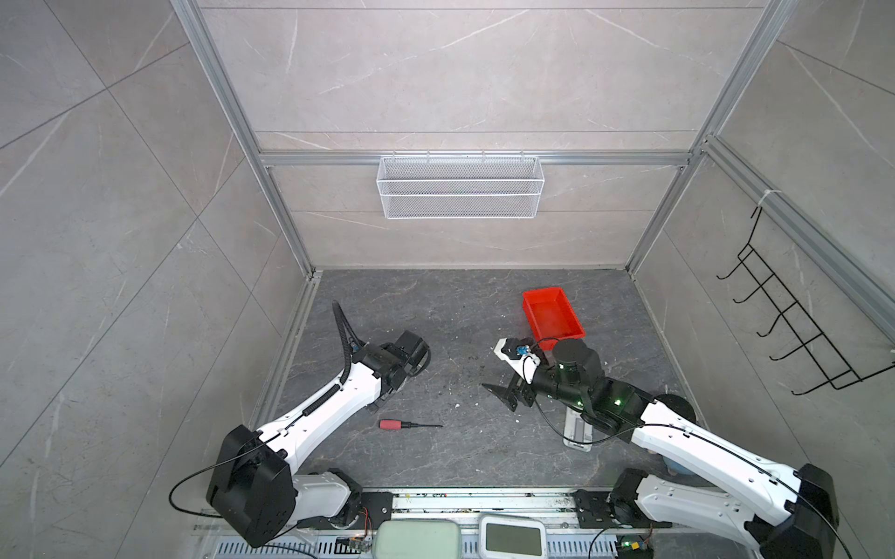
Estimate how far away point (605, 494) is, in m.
0.769
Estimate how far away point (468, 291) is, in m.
1.165
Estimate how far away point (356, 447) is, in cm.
84.1
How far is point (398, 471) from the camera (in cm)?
80.8
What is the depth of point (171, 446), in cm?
67.9
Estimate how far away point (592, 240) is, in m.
1.180
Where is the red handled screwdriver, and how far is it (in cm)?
(384, 424), 85.8 cm
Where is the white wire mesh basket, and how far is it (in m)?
(501, 188), 0.912 m
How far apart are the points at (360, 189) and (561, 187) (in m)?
0.610
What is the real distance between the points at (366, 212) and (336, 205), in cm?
9.1
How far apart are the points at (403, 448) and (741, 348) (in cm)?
85.9
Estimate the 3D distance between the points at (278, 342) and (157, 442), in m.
0.464
